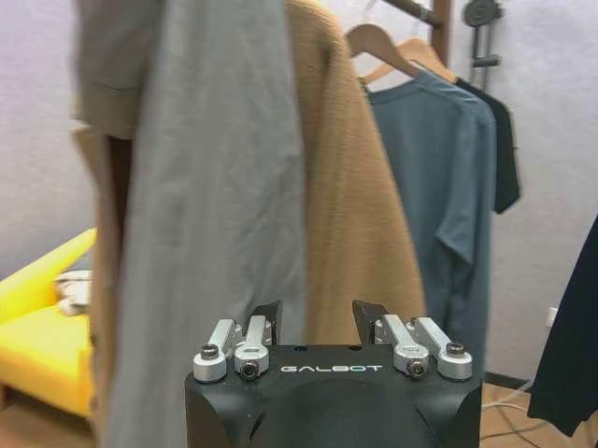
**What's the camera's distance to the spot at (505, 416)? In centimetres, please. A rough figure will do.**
Around 157 cm.

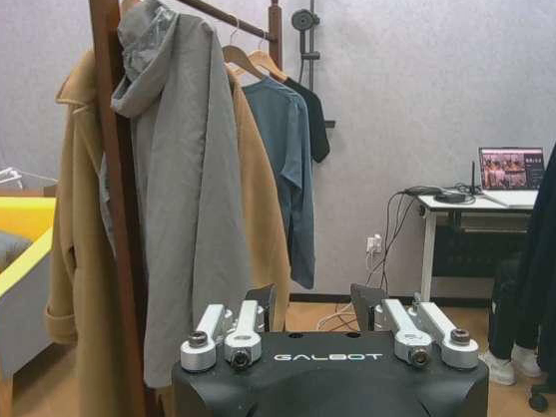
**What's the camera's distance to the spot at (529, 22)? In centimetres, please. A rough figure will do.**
Around 205 cm.

